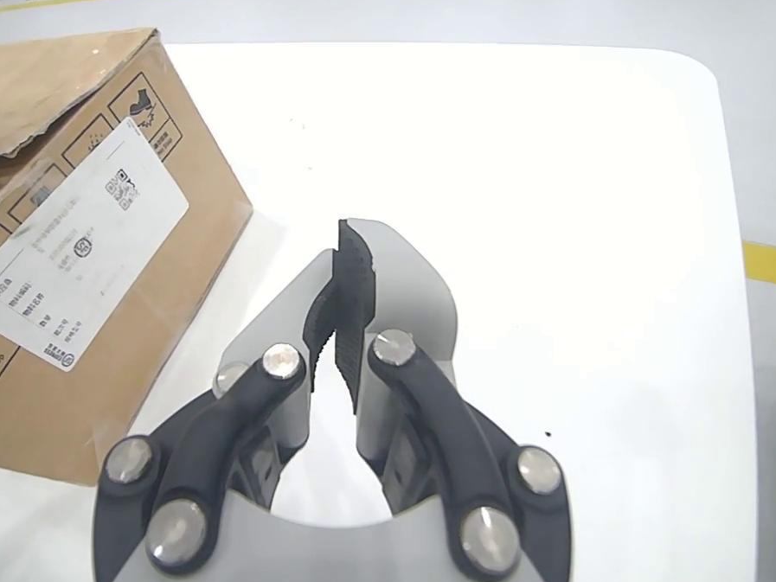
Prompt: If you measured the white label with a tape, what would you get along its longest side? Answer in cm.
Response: 12.7 cm

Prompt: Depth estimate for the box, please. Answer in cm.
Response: 20.0 cm

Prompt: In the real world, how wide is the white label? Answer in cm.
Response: 7.0 cm

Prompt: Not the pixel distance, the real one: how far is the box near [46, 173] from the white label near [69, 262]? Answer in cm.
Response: 4.8 cm

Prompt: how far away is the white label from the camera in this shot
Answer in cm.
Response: 21.8 cm

